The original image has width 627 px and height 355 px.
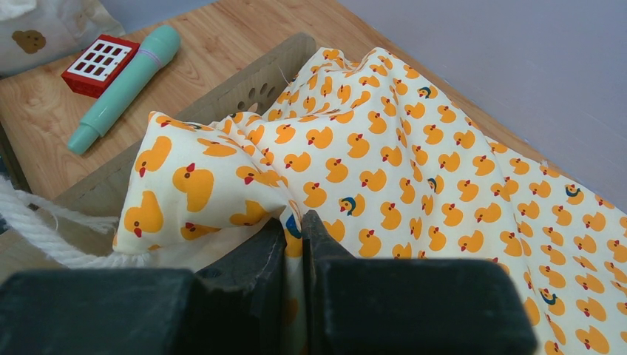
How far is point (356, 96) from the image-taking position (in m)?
0.224

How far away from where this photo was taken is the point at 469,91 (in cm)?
52.1

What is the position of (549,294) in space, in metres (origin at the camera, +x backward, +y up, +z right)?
(-0.201, -0.076, 0.154)

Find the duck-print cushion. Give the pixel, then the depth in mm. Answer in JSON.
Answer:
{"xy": [384, 155], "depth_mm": 201}

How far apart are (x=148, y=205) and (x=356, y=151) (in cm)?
12.6

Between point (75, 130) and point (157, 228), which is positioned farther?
point (75, 130)

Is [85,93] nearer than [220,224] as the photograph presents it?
No

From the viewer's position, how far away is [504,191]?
220 mm

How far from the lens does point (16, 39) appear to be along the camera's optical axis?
1.417ft

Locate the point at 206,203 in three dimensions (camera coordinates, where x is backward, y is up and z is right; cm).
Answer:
(-10.3, -0.9, -3.4)

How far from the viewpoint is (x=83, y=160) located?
402 millimetres

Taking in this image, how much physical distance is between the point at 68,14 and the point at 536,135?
0.716m

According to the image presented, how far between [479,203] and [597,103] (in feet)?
1.061

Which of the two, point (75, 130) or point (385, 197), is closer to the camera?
point (385, 197)

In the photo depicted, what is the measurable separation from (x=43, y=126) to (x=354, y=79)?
0.435 m

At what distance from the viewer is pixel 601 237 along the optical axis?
0.238 metres

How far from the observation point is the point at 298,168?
195 mm

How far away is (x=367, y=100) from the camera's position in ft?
0.710
